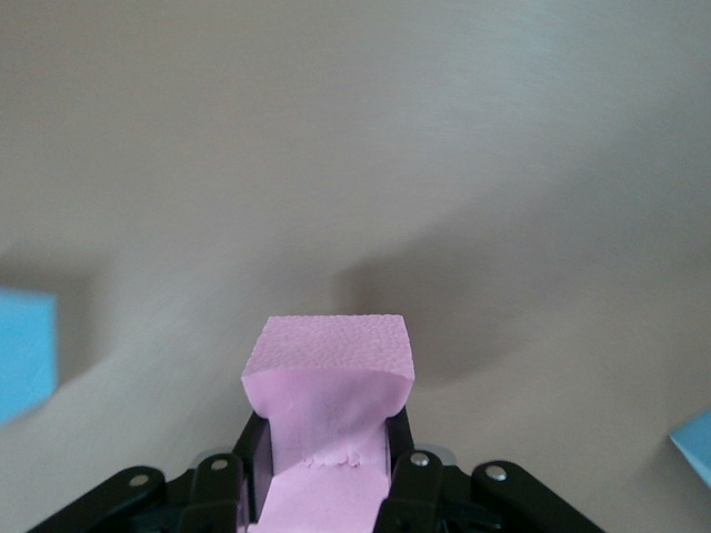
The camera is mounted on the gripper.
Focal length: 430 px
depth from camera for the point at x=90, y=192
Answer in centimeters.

24.3 cm.

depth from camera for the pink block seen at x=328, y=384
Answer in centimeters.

14.2 cm.

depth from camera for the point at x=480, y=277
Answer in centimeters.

22.9 cm.

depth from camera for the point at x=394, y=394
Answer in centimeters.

14.2 cm.

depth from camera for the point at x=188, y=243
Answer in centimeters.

24.2 cm.

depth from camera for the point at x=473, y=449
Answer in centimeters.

24.4 cm.

